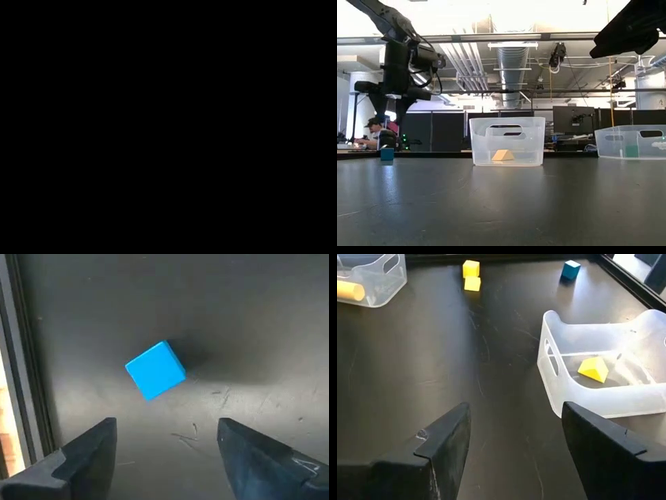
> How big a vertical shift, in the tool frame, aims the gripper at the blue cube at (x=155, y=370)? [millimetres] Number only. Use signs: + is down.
-6
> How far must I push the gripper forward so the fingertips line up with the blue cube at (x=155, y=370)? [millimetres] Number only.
65
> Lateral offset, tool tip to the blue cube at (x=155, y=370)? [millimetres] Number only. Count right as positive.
-3
